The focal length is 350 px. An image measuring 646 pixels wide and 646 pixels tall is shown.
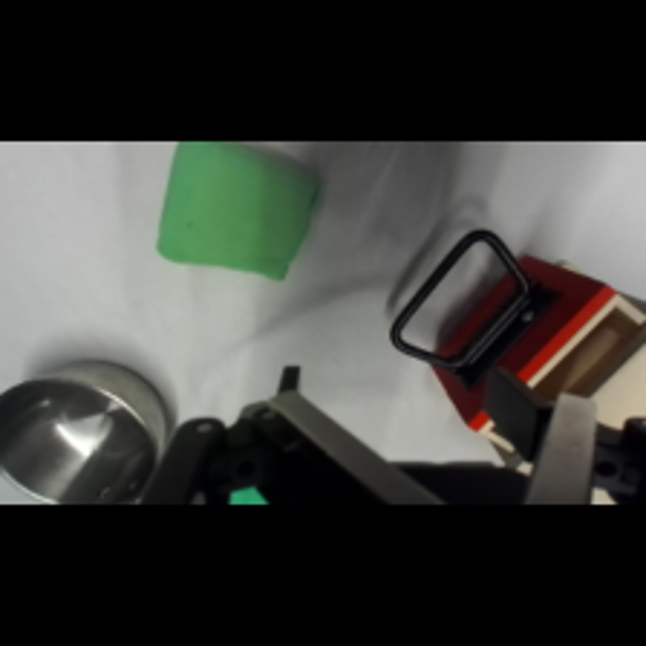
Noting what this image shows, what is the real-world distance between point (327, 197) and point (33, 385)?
0.899ft

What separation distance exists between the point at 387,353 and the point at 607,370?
15.6 centimetres

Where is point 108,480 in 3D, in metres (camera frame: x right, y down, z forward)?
(-0.199, 0.141, 0.321)

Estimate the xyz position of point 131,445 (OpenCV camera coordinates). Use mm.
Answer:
(-183, 112, 330)

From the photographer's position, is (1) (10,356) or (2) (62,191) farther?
(1) (10,356)

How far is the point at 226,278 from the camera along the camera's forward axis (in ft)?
0.930

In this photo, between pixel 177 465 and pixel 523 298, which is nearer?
pixel 177 465

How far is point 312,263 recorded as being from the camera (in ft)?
0.925

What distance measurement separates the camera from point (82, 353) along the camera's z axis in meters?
0.303

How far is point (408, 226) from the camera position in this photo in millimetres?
275

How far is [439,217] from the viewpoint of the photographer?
0.898ft

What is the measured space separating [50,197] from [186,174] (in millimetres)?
137

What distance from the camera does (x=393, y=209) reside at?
26.9cm

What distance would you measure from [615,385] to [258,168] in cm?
26.1

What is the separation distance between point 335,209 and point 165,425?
9.75 inches

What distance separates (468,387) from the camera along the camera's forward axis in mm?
252

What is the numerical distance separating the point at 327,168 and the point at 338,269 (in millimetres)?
76

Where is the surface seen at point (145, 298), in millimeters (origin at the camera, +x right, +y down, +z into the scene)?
(-147, -24, 286)

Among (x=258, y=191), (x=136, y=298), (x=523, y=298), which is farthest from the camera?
(x=136, y=298)

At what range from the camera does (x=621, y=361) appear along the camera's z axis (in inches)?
8.58

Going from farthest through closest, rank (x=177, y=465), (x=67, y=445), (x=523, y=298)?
1. (x=67, y=445)
2. (x=523, y=298)
3. (x=177, y=465)

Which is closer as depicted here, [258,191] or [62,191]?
[258,191]

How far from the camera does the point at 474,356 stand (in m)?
0.264
